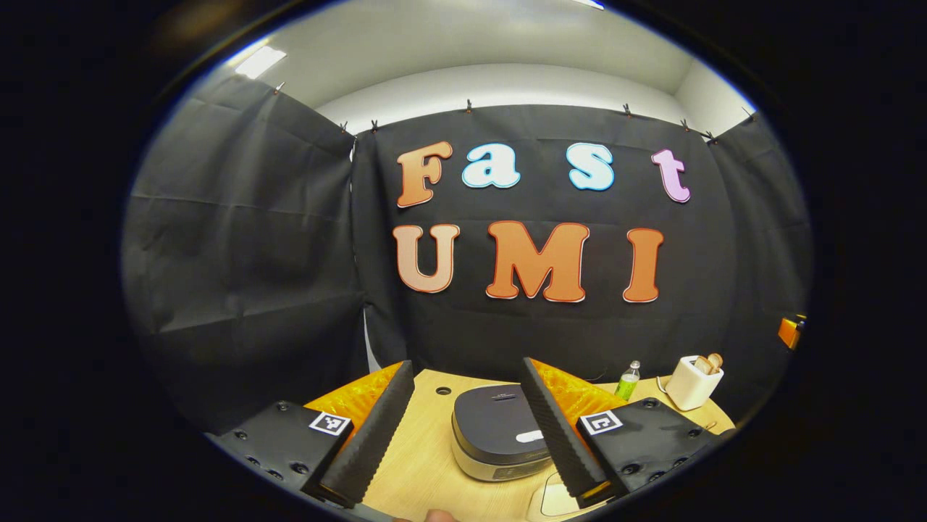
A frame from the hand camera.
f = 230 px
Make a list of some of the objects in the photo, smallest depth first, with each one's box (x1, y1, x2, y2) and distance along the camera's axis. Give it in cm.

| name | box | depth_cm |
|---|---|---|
| green bottle | [615, 360, 640, 401] | 45.4 |
| orange letter | [623, 228, 663, 303] | 65.2 |
| blue letter | [566, 143, 614, 191] | 71.2 |
| orange letter | [486, 221, 590, 302] | 75.6 |
| blue letter | [462, 144, 520, 188] | 83.5 |
| black curtain | [352, 105, 737, 382] | 90.1 |
| orange letter | [397, 141, 453, 208] | 94.6 |
| orange letter | [393, 224, 460, 293] | 97.3 |

